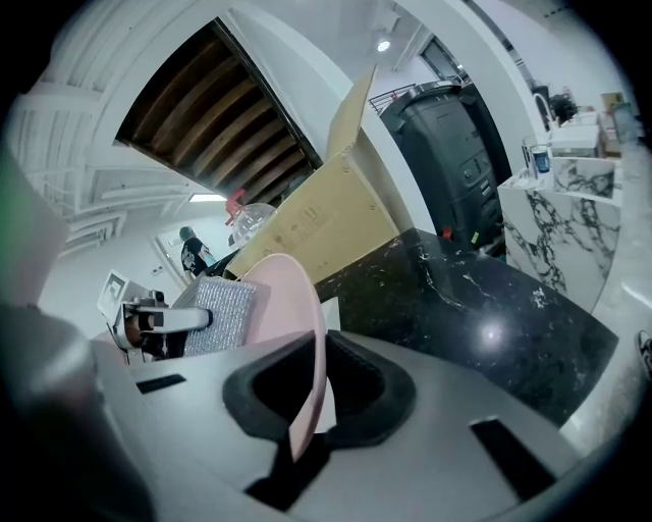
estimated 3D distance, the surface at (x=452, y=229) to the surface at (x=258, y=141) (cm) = 206
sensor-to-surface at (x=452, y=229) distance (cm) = 69
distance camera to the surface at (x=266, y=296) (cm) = 19
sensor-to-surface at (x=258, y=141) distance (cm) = 146
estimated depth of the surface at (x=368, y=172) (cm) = 65
